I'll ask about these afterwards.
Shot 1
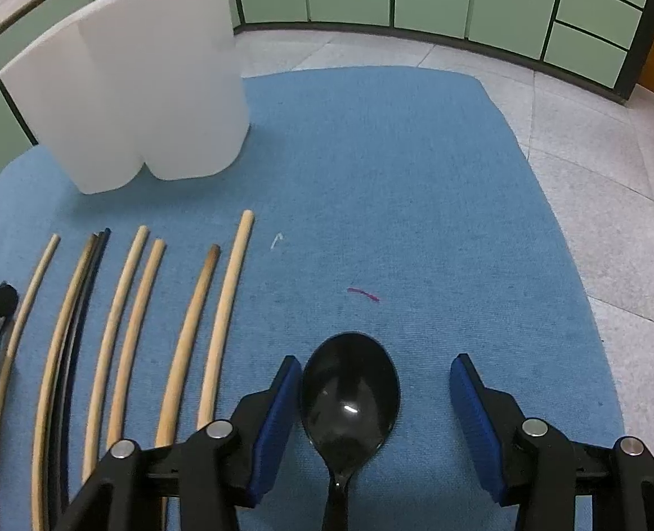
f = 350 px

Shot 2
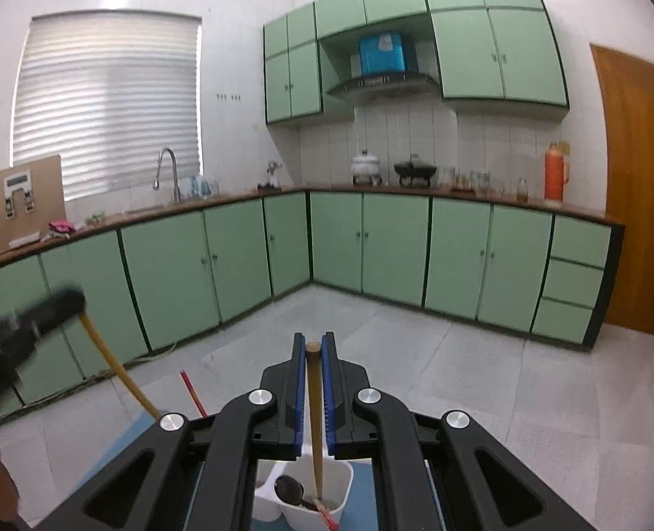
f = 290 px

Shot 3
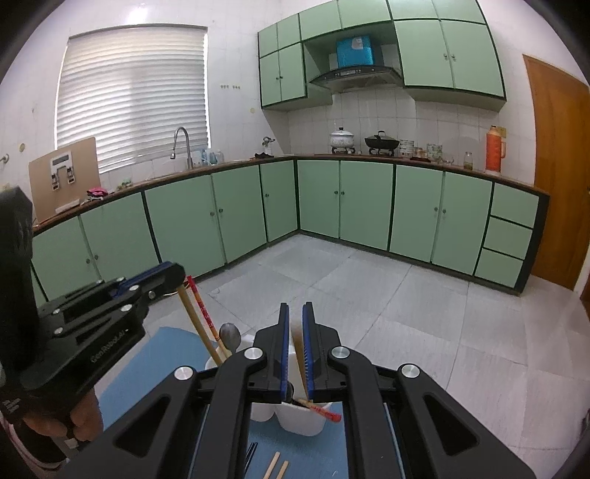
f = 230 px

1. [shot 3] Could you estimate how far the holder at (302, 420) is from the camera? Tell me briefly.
Somewhere near 0.205 m.
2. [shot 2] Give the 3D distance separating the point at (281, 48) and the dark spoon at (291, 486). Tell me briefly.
Estimated: 2.737 m.
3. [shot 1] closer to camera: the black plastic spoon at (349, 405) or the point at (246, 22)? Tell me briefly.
the black plastic spoon at (349, 405)
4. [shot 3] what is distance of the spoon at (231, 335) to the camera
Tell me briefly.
0.266 m, roughly.
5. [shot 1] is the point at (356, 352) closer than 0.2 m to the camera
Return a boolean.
true
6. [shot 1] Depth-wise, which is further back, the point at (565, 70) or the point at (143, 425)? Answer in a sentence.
The point at (565, 70) is farther.
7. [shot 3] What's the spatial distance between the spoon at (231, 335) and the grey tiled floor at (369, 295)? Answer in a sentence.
They're about 1.210 m apart.
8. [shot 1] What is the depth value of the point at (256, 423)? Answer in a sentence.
It's about 0.084 m away.
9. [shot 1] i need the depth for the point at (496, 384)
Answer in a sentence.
Its depth is about 0.117 m.
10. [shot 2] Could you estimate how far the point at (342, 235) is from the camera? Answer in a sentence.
It's roughly 2.036 m from the lens.
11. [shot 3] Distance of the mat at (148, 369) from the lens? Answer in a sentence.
It's 0.336 m away.
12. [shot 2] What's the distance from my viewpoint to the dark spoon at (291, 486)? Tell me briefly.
Looks like 0.227 m.
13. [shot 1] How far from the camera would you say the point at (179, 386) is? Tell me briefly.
About 0.130 m.
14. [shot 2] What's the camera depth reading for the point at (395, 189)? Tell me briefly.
Somewhere near 1.718 m.
